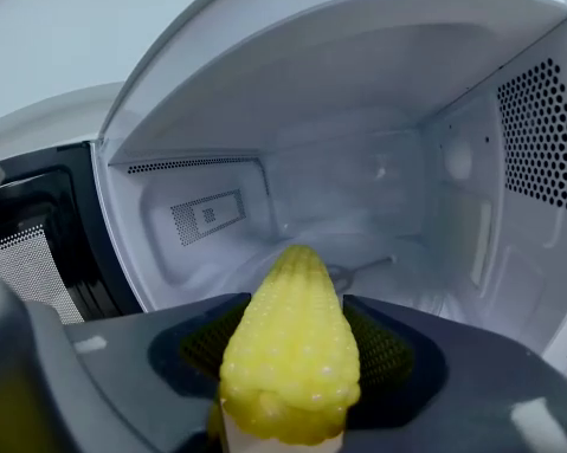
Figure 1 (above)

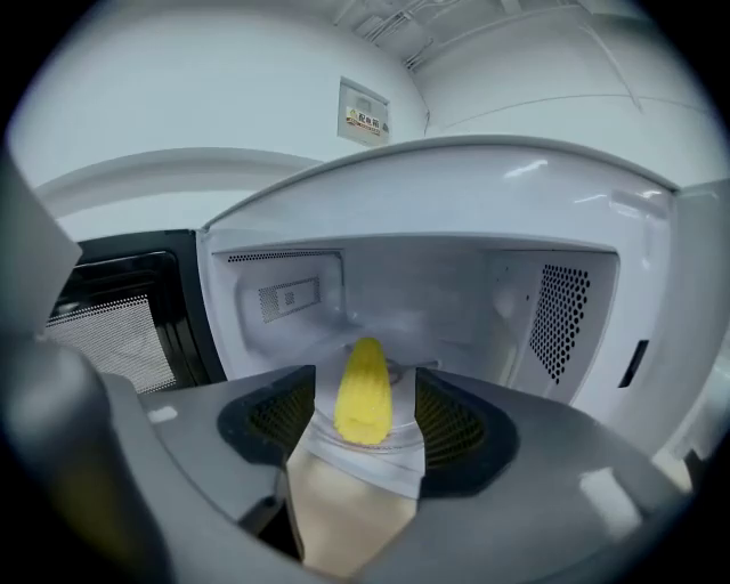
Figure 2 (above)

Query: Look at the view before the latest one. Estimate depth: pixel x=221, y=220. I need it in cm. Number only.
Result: 29.6
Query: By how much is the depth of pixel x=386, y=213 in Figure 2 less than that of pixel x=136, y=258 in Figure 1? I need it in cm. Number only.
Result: 9.4
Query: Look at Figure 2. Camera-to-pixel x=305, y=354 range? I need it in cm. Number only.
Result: 28.1
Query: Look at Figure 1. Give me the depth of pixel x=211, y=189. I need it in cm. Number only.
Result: 26.7
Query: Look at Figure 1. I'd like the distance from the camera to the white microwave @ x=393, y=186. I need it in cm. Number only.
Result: 26.2
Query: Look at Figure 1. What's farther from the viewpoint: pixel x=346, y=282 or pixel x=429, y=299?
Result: pixel x=346, y=282
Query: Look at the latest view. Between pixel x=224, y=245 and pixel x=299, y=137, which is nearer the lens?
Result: pixel x=224, y=245
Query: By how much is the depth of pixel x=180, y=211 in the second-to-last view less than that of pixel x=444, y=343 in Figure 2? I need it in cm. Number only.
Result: 7.3
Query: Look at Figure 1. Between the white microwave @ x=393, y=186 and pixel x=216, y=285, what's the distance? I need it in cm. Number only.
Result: 31.6
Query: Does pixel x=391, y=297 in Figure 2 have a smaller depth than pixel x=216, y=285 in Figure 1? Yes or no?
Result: no
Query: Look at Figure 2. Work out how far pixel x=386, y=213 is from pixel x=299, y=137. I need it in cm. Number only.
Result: 107.0
